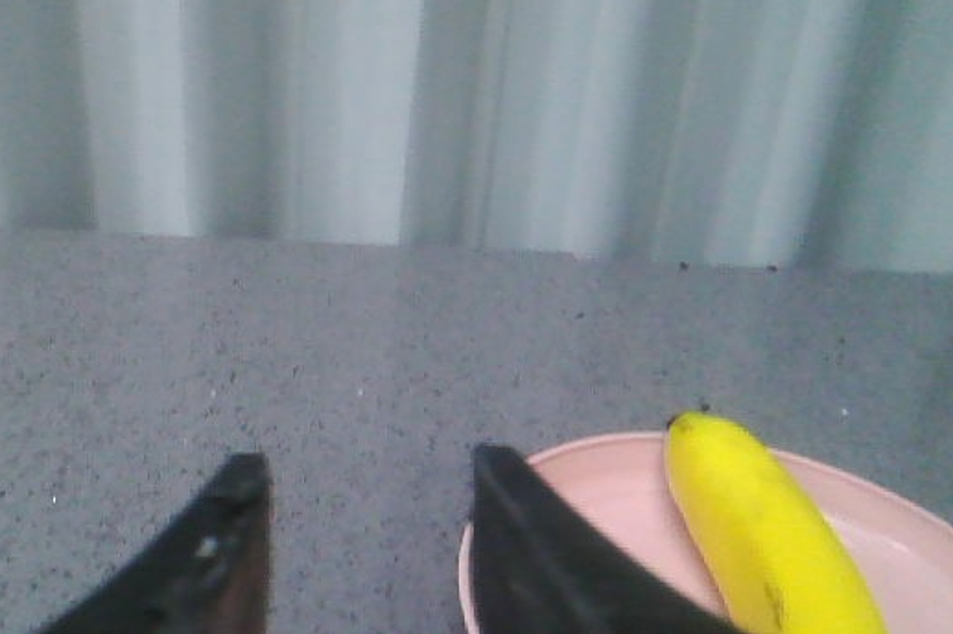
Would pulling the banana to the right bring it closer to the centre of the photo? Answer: no
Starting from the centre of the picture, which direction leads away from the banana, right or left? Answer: left
